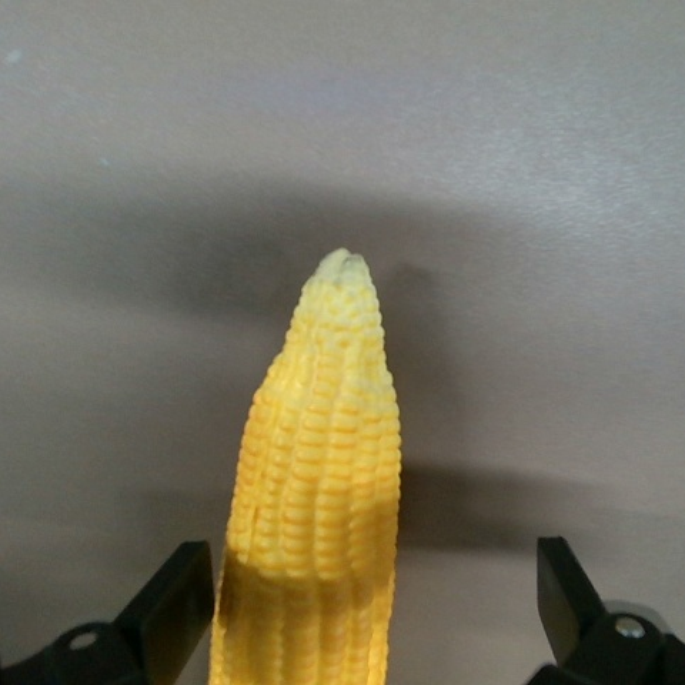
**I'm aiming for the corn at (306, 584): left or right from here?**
Pretty sure it's left.

